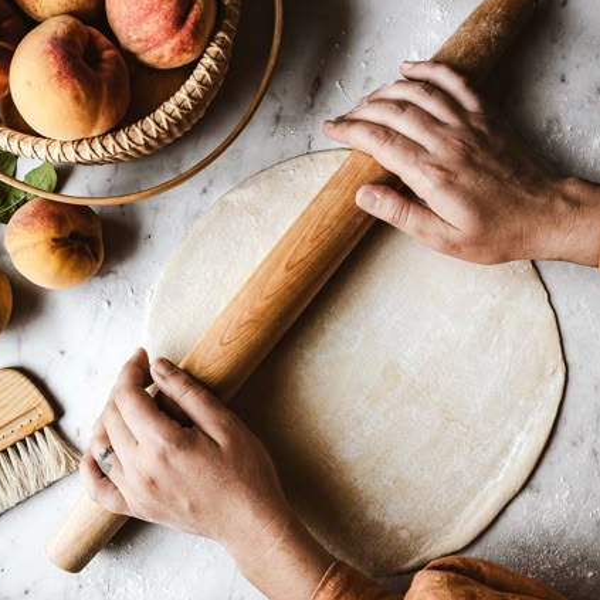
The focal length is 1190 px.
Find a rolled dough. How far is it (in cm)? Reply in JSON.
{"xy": [379, 375], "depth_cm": 78.0}
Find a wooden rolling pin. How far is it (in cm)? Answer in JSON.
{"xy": [302, 260], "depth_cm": 73.5}
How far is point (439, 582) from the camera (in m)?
0.708
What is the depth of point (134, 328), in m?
0.813
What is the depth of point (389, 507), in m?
0.777
